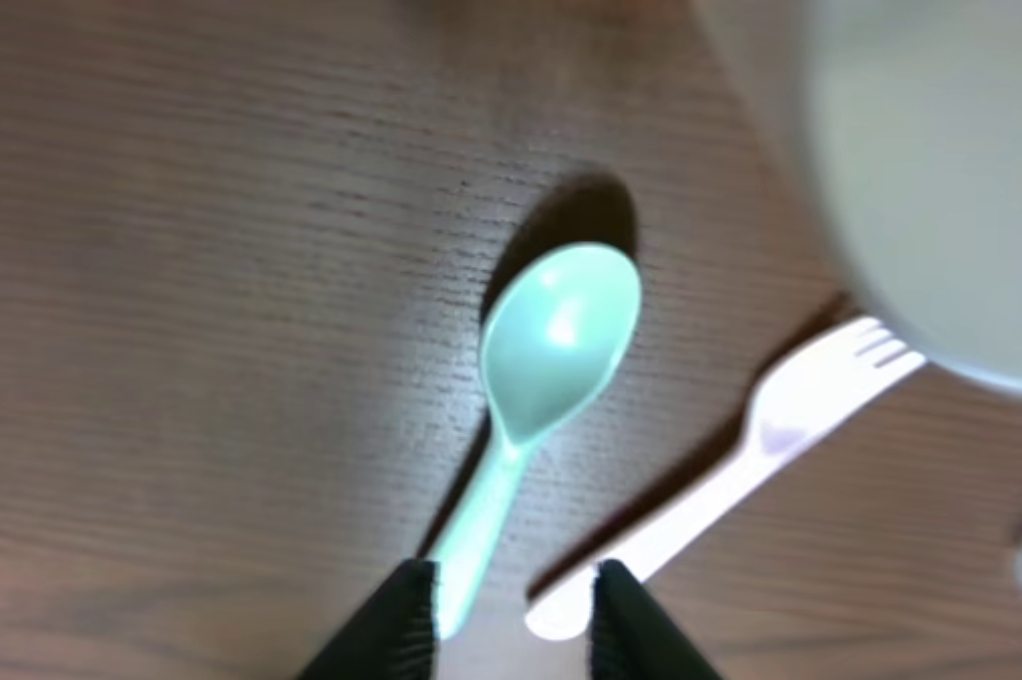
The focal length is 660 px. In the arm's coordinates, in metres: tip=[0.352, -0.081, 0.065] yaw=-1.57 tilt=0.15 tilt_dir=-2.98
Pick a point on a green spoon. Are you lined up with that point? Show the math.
Green spoon: at (566, 310)
Spot straight below the gripper: (491, 344)
Gap right in the image ~ 0.017 m
Gap up in the image ~ 0.010 m
Image right, in the arm's axes = (cos(yaw), sin(yaw)) = (cos(-1.57), sin(-1.57)) = (0.001, -1.000)
Image up, in the arm's axes = (-sin(yaw), cos(yaw)) = (1.000, 0.001)
Move = gap right * image right + gap up * image up = 0.017 * (0.001, -1.000) + 0.010 * (1.000, 0.001) = (0.010, -0.017) m
Goal = tip + move = (0.352, -0.081) + (0.010, -0.017) = (0.362, -0.098) m
Length of the move = sqrt(0.010**2 + (-0.017)**2) = 0.01972 m
Lined up (within 0.02 m)? 0.01972 < 0.02, so yes
